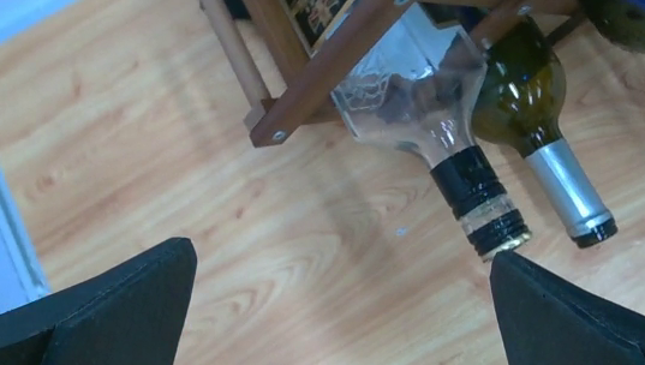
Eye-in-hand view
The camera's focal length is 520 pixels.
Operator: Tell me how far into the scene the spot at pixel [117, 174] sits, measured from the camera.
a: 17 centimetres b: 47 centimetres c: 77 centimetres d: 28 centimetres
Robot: b: 47 centimetres
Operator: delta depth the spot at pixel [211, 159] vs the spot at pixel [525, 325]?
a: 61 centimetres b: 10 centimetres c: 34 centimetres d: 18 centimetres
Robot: c: 34 centimetres
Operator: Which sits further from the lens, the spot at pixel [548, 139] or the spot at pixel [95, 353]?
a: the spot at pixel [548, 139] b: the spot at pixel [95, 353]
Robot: a: the spot at pixel [548, 139]
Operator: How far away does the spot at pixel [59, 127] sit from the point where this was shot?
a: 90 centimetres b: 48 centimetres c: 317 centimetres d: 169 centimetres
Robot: b: 48 centimetres
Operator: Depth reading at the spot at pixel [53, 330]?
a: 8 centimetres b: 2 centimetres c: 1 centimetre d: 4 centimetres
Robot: a: 8 centimetres
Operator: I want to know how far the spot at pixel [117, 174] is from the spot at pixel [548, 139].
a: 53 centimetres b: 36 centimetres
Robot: b: 36 centimetres
